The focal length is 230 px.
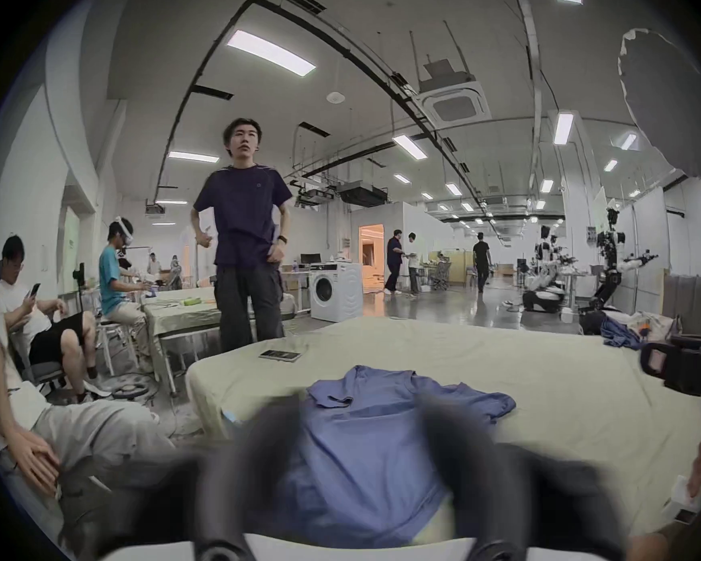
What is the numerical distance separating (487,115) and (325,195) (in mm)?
6036

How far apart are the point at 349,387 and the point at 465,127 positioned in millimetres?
7387

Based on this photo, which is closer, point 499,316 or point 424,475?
point 424,475

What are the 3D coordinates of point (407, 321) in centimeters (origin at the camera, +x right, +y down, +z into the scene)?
(34.2, 24.5, 131.6)

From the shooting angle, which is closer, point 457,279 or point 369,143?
point 369,143

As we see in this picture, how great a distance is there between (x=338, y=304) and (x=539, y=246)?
11.909ft

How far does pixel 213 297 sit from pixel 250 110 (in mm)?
5438

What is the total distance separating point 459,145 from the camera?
19.368 feet

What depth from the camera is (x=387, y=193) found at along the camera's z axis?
793.8 cm

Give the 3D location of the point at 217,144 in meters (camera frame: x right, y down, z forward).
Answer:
(-3.806, -3.904, 5.077)

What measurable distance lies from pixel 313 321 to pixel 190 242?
6.591 meters

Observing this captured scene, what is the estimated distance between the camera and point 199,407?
0.515 meters

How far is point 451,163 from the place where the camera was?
545.3 cm

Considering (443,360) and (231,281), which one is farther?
(231,281)

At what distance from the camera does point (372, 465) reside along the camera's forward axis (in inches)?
11.35

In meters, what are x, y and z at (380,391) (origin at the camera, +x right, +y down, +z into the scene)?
(0.074, 0.285, 0.537)

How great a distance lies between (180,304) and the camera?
1.375 m

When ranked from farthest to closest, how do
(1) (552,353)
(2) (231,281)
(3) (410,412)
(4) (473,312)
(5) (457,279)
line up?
(5) (457,279), (4) (473,312), (2) (231,281), (1) (552,353), (3) (410,412)

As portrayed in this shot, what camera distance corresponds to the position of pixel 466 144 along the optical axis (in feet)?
18.851

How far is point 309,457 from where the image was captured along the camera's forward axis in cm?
29.6

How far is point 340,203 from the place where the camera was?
818.5cm

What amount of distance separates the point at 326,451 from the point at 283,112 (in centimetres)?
676.6

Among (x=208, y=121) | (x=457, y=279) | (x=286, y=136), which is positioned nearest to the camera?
(x=208, y=121)
